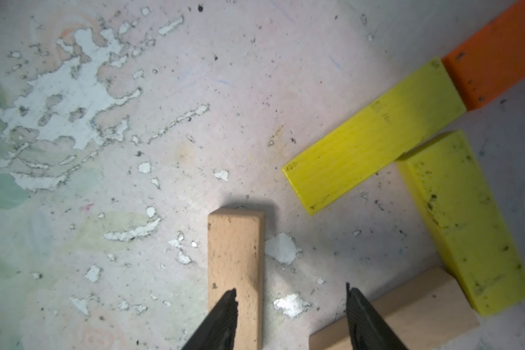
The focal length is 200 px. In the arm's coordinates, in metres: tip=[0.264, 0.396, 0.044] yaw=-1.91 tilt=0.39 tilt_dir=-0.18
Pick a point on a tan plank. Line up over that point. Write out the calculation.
Tan plank: at (235, 227)
Where the gripper would land: (290, 268)
Offset right in the image ≈ -0.030 m
Offset up in the image ≈ 0.027 m
Image right, in the arm's axes = (cos(yaw), sin(yaw)) = (cos(-1.91), sin(-1.91)) = (-0.333, -0.943)
Image up, in the arm's axes = (-sin(yaw), cos(yaw)) = (0.943, -0.333)
Move = offset right × image right + offset up × image up = -0.030 × (-0.333, -0.943) + 0.027 × (0.943, -0.333) = (0.035, 0.019) m
Goal = tip + move = (0.264, 0.396) + (0.035, 0.019) = (0.299, 0.415) m
Distance to move = √(0.035² + 0.019²) = 0.040 m
Lined up before the move (within 0.02 m)? 0.040 ≥ 0.02, so no
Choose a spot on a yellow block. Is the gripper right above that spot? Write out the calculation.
Yellow block: at (441, 171)
Where the gripper would land: (290, 268)
Offset right in the image ≈ 0.073 m
Offset up in the image ≈ 0.057 m
Image right, in the arm's axes = (cos(yaw), sin(yaw)) = (cos(-1.91), sin(-1.91)) = (-0.333, -0.943)
Image up, in the arm's axes = (-sin(yaw), cos(yaw)) = (0.943, -0.333)
Move = offset right × image right + offset up × image up = 0.073 × (-0.333, -0.943) + 0.057 × (0.943, -0.333) = (0.029, -0.088) m
Goal = tip + move = (0.264, 0.396) + (0.029, -0.088) = (0.293, 0.308) m
Distance to move = √(0.029² + (-0.088)²) = 0.093 m
Lined up (within 0.02 m)? 0.093 ≥ 0.02, so no
